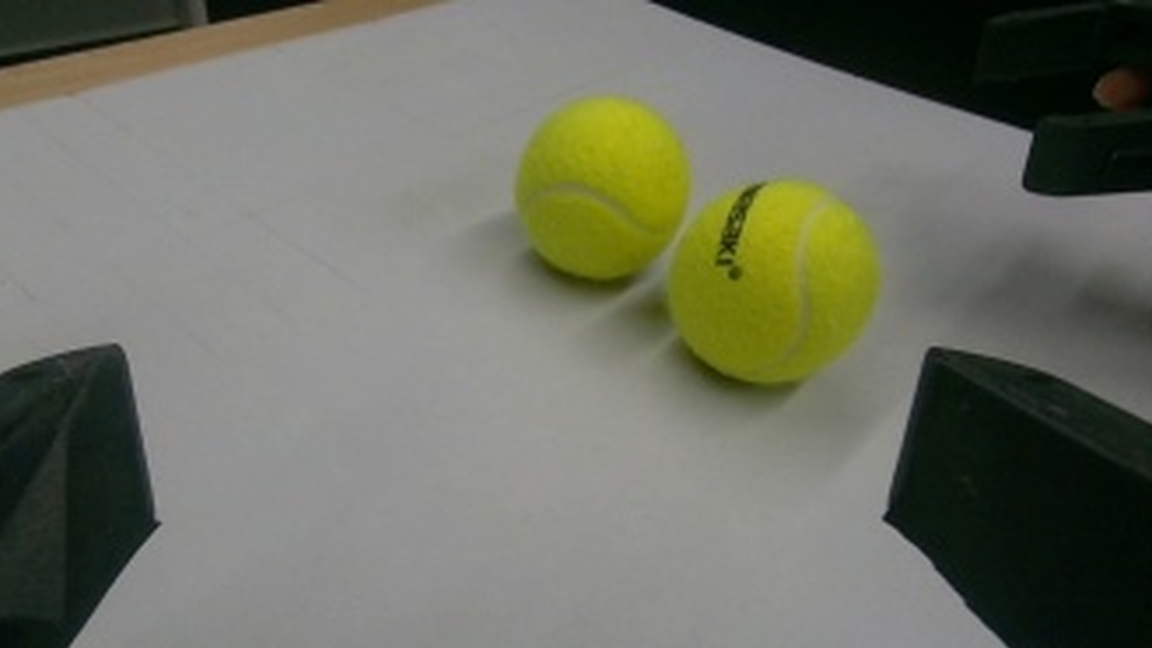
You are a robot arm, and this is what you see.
The tennis ball seen at (604, 166) measures 0.062 m across.
The depth of the tennis ball seen at (604, 166) is 0.258 m.
